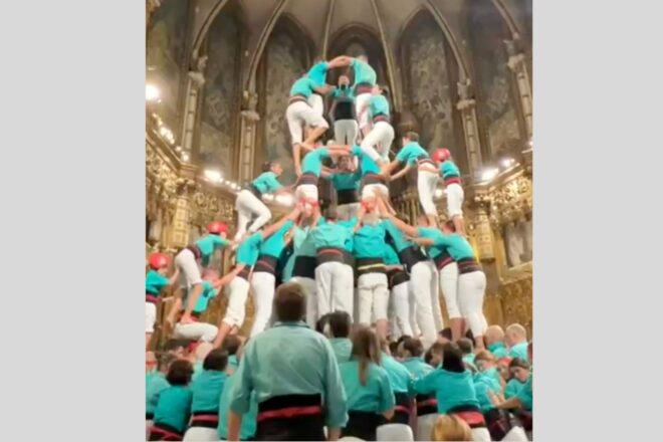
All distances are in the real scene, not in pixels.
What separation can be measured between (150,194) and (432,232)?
10.0 feet

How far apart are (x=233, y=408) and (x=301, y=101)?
4.33 metres

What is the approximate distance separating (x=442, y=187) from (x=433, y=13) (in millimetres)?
2424

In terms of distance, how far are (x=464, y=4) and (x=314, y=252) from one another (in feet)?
13.0

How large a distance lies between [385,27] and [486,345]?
14.8 ft

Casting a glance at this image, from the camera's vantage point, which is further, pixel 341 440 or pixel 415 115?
pixel 415 115

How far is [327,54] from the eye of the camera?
25.2ft

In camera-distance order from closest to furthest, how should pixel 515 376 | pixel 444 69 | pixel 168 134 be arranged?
1. pixel 515 376
2. pixel 168 134
3. pixel 444 69

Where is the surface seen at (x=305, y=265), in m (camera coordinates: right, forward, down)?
(-0.27, 6.15, 0.47)

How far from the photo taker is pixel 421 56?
8.16m

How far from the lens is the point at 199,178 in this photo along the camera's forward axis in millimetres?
7000

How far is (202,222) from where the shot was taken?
6703mm

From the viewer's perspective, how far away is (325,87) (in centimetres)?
718

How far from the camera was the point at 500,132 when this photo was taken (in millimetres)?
7523

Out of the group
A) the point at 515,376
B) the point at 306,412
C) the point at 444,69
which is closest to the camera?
the point at 306,412

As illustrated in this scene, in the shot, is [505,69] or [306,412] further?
[505,69]

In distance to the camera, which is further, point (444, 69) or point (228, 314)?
point (444, 69)

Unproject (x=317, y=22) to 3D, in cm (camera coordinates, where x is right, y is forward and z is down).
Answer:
(-18, 787, -265)

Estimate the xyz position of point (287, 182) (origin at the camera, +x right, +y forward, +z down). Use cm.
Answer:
(-52, 700, -46)

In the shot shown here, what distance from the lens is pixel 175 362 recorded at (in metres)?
4.59

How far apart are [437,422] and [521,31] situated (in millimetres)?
5053

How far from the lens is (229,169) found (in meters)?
7.03

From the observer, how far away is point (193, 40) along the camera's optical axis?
290 inches
